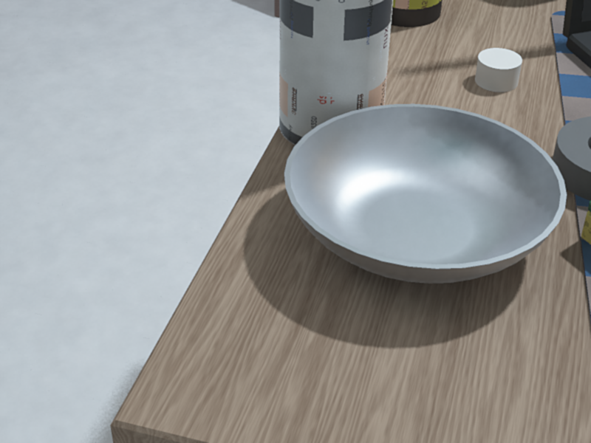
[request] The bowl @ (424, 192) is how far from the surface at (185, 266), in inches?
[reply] Looks like 38.3 inches.
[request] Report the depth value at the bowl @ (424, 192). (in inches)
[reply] That's 21.9 inches.
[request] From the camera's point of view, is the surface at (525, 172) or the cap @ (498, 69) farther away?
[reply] My answer is the cap @ (498, 69).
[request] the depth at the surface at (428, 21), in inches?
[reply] The depth is 28.8 inches.
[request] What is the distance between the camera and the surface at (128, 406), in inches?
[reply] That's 17.0 inches.
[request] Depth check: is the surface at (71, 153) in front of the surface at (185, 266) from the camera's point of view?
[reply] No
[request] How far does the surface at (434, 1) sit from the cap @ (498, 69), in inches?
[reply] About 4.2 inches.
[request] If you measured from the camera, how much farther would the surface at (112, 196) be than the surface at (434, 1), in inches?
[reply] Roughly 35.7 inches.
